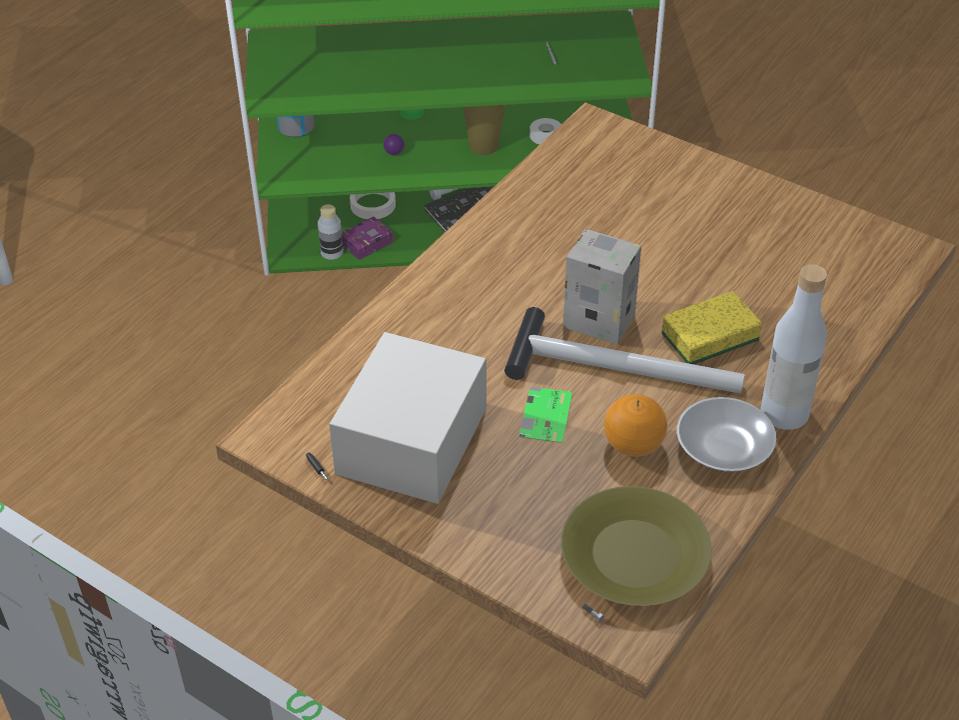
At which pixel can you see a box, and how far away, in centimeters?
(409, 417), 172.9 centimeters

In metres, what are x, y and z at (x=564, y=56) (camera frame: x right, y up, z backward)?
(0.167, 0.591, -2.908)

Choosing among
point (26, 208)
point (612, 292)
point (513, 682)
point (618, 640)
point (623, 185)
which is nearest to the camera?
point (618, 640)

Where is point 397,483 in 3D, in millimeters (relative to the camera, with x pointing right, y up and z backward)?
(-97, -145, -1755)

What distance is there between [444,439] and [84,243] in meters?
1.662

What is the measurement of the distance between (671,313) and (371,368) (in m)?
0.414

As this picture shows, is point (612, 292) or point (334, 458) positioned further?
point (612, 292)

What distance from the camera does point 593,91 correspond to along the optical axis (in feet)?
9.269

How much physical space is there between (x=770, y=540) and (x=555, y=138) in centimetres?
81.5

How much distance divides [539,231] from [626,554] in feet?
1.893

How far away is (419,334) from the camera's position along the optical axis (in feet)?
6.417

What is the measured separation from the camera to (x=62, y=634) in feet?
4.673

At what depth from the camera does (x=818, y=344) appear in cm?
173.8

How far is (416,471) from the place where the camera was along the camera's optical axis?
172.6cm

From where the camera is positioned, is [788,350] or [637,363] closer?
[788,350]

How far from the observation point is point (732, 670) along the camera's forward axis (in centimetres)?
238.5

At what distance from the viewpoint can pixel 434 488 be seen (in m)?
1.736

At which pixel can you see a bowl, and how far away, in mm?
(726,434), 1824 mm

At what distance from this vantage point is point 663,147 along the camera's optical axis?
2.237 m
